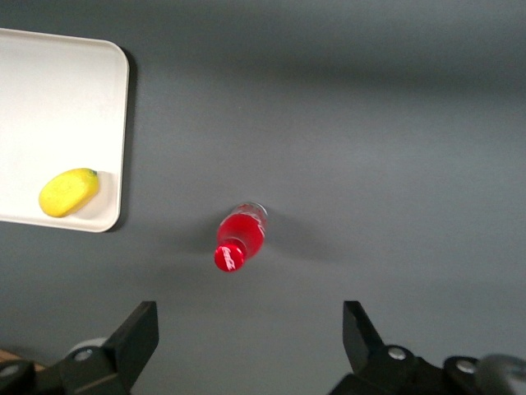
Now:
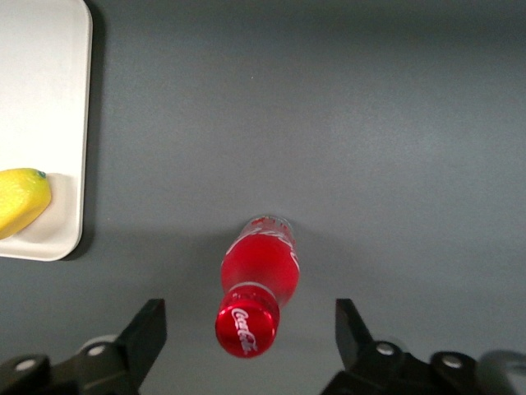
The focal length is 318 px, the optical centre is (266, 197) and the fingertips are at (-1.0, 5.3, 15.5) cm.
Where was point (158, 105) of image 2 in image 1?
[174, 125]
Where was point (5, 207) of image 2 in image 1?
[73, 195]
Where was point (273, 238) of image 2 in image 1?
[248, 216]
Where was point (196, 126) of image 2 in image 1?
[201, 140]
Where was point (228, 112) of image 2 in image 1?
[223, 130]
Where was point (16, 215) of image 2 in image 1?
[79, 200]
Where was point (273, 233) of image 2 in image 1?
[249, 213]
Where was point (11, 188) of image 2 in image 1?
[77, 182]
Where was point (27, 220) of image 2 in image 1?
[83, 203]
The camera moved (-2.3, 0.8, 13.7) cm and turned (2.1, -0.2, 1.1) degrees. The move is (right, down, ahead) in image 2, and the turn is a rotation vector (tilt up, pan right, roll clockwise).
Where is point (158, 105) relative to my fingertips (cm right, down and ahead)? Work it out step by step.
Match in image 1: (174, 125)
Lens distortion: small
Without the rotation = (174, 125) rotated by (-2.1, 0.2, -1.1) degrees = (175, 139)
Parallax in y = 139 - 105 = 34 px
Pixels from centre = 139 - 197 = -58 px
Depth = (focal length × move down - pixels from centre × move ahead) / parallax = (318 × 0.8 - (-58) × 13.7) / 34 = (254.4 - (-794.6)) / 34 = 1049 / 34 = 30.9 cm
Right of the camera = (x - centre x) × depth / focal length = (158 - 266) × 30.9 / 318 = -10.5 cm
Down from the camera = (y - centre y) × depth / focal length = (105 - 197) × 30.9 / 318 = -8.9 cm
Offset = (right, down, depth) - fingertips = (-10.5, -8.9, 30.9) - (-1.0, 5.3, 15.5) = (-9.5, -14.2, 15.4) cm
Between the fingers? no
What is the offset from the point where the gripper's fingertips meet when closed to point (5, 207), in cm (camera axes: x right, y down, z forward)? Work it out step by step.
Match in image 1: (73, 195)
Lens distortion: small
Without the rotation = (73, 195) rotated by (-2.1, 0.2, -1.1) degrees = (74, 210)
Parallax in x = 74 - 5 = 69 px
Pixels from centre = 74 - 266 = -192 px
Depth = (focal length × move right - pixels from centre × move ahead) / parallax = (318 × (-2.3) - (-192) × 13.7) / 69 = (-731.4 - (-2630.4)) / 69 = 1899 / 69 = 27.5 cm
Right of the camera ≈ -22.9 cm
Down from the camera ≈ 0.9 cm
Offset = (right, down, depth) - fingertips = (-22.9, 0.9, 27.5) - (-1.0, 5.3, 15.5) = (-21.9, -4.4, 12.0) cm
Between the fingers? no
